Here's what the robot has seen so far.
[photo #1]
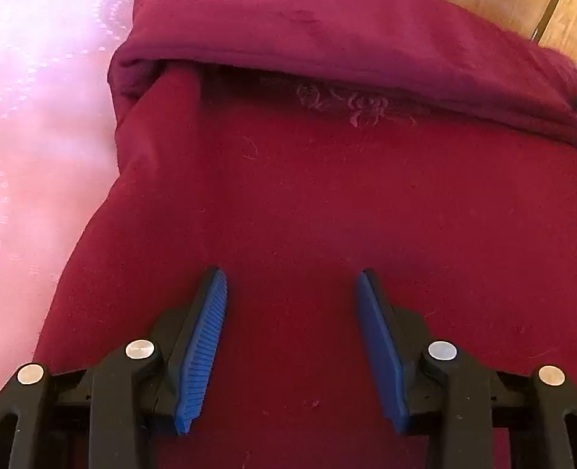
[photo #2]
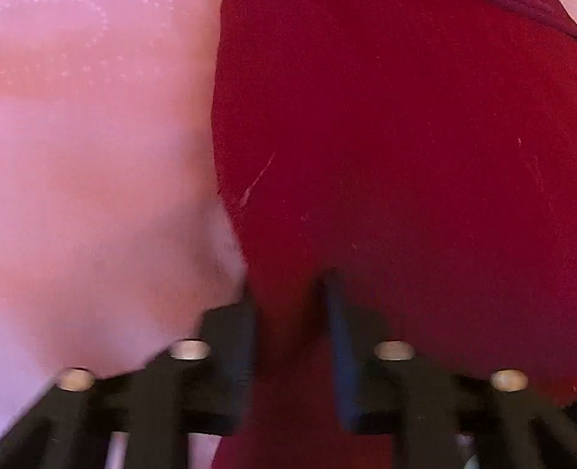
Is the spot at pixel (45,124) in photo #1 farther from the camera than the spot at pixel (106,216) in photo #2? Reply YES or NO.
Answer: YES
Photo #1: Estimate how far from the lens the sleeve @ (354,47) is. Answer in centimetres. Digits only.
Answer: 15.6
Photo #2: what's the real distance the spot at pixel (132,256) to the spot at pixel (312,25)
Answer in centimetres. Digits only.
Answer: 14.3
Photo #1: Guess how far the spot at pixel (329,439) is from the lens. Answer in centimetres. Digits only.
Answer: 9.0
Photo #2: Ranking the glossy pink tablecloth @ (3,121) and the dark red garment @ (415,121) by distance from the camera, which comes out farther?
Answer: dark red garment
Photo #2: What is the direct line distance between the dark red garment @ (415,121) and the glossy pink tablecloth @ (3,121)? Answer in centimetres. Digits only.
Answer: 17.4
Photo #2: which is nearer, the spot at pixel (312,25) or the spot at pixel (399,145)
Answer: spot at pixel (399,145)
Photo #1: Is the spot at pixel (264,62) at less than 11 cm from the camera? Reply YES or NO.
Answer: NO
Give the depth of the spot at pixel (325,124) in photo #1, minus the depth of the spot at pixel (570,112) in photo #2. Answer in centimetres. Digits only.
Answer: -4.3
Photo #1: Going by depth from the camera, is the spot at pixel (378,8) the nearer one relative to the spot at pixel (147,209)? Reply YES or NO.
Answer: NO
